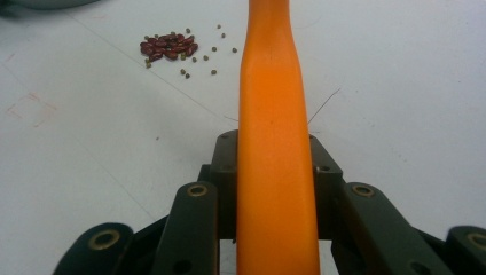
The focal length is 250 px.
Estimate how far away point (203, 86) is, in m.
0.235
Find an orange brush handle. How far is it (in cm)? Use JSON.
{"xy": [277, 224], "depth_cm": 6.9}
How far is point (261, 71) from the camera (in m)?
0.091
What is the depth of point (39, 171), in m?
0.198
